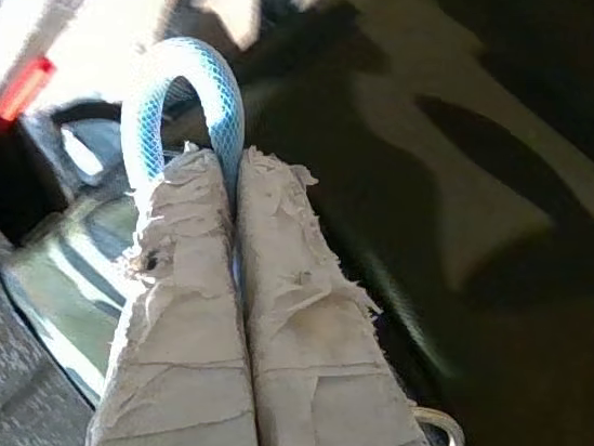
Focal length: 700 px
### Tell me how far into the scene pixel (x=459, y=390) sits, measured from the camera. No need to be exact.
roughly 20 cm

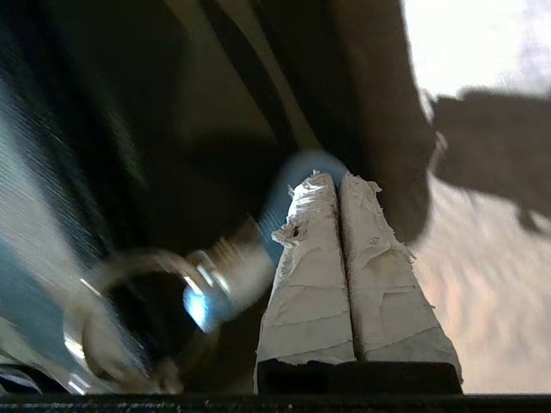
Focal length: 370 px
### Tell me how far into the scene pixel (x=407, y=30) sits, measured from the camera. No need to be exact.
roughly 19 cm

